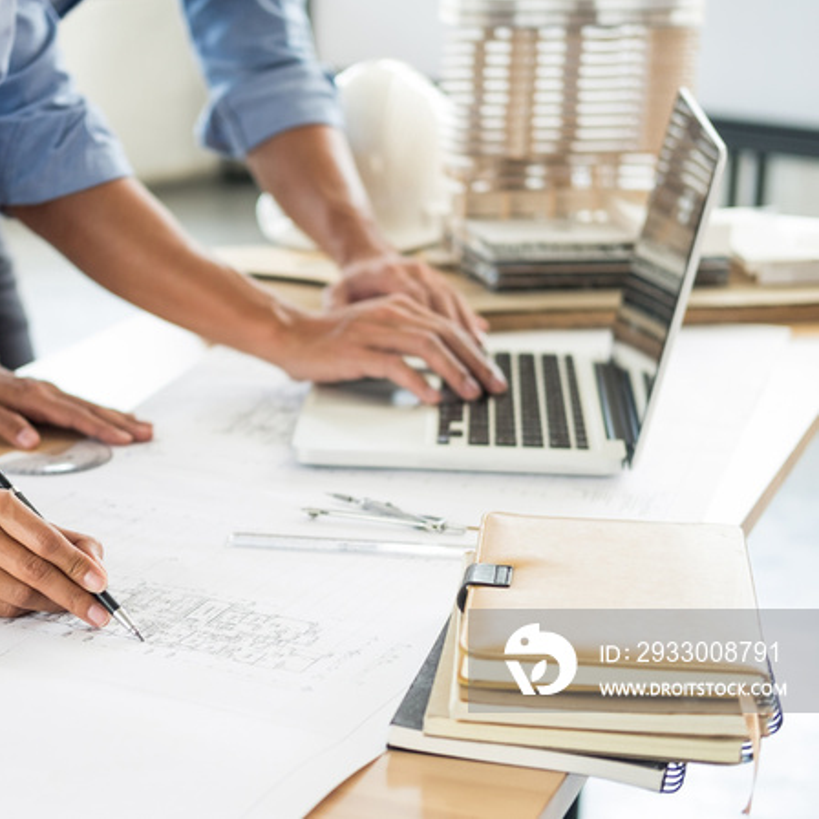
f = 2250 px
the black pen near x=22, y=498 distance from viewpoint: 1.27 m
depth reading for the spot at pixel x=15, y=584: 1.23 m
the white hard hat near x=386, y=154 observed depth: 2.02 m
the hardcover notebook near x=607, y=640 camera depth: 1.10 m
